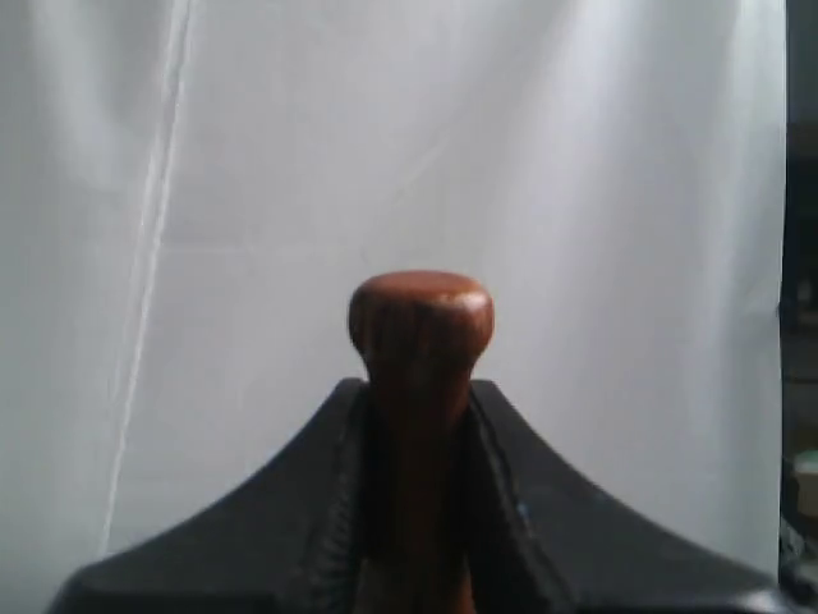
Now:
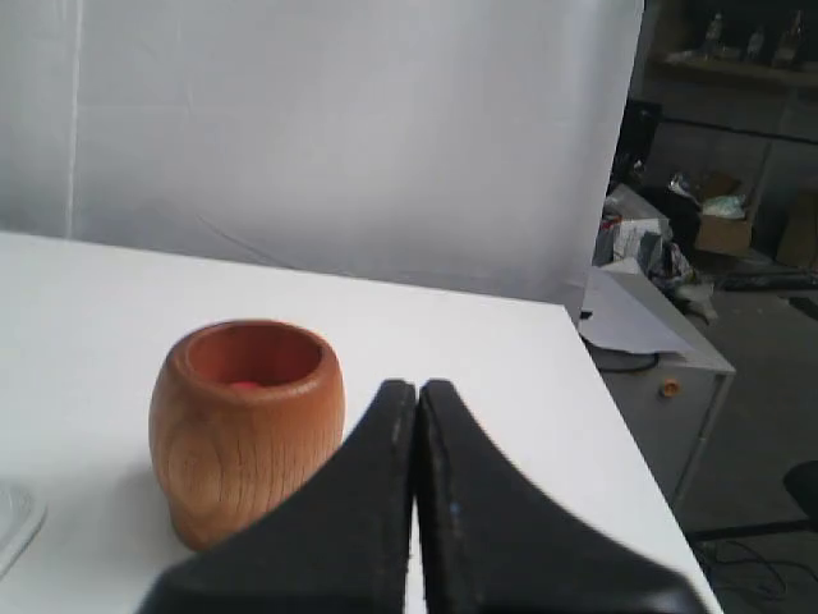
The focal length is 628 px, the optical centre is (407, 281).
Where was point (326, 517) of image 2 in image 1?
on the gripper
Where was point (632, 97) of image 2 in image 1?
hidden
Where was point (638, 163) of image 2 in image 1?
hidden
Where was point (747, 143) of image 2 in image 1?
out of view
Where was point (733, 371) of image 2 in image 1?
out of view
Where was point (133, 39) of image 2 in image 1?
[190, 413]
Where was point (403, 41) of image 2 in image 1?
hidden
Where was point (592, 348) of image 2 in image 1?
out of view
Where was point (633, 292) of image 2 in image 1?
out of view
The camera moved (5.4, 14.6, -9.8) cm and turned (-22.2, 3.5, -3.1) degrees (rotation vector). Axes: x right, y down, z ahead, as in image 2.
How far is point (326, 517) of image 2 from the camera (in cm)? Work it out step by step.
Same point in image 1: it moves with the camera, so can't triangulate
Depth by eye ~ 7.0 cm
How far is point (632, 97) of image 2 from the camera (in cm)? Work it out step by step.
Same point in image 1: hidden, so can't triangulate
Depth by eye ~ 328.8 cm
